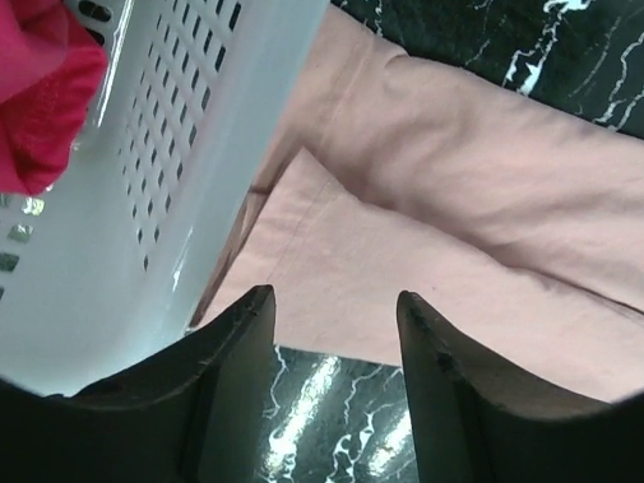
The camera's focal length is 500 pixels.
Quick sanity check: the white perforated plastic basket at 188,117 more than 20 centimetres out from the camera? Reply YES or NO.
Answer: NO
Quick sanity check: point 495,63 more than 15 centimetres out from the camera? Reply YES or NO.
Answer: YES
Quick sanity check: point 450,41 more than 41 centimetres out from the camera? Reply YES or NO.
Answer: NO
Quick sanity check: point 217,32 more than 8 centimetres out from the camera? Reply YES or NO.
Answer: YES
